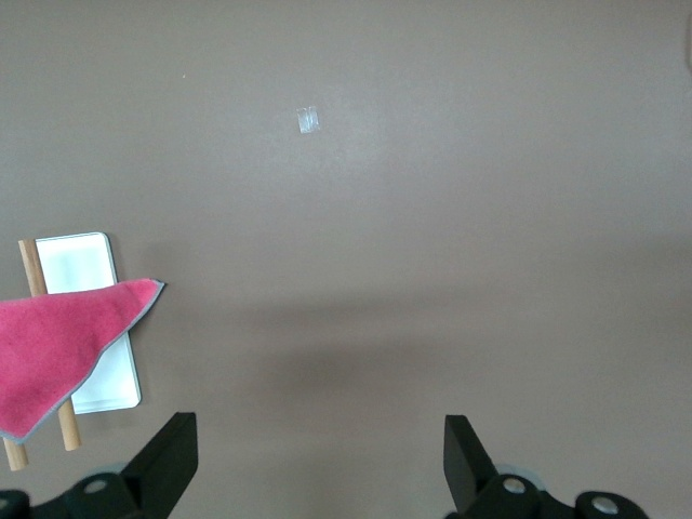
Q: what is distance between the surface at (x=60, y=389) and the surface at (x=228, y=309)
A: 20.2 cm.
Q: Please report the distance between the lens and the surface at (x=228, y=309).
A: 55.8 cm.
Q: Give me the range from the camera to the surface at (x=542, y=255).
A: 55.0 cm.
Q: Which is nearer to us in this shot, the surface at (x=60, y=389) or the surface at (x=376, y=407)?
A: The surface at (x=60, y=389).
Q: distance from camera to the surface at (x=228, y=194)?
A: 53.4 cm.
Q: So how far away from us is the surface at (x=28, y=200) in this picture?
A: 53.4 cm.
